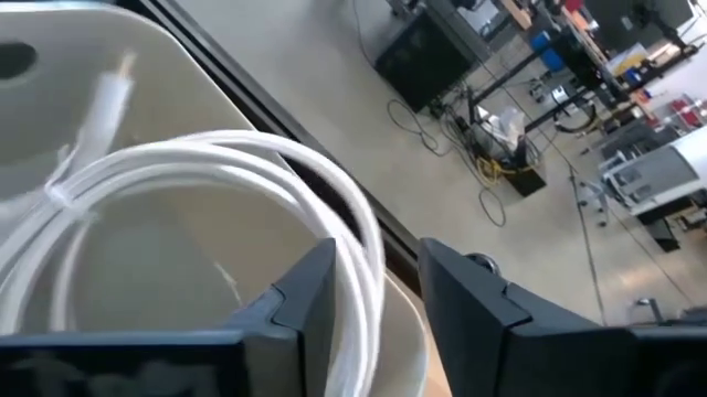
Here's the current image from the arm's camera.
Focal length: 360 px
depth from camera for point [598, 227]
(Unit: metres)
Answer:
About 3.776 m from the camera.
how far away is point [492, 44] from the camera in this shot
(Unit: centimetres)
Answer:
Around 276.3 cm.
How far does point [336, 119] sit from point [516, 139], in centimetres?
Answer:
Just about 191.1 cm.
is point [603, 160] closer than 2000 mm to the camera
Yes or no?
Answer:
no
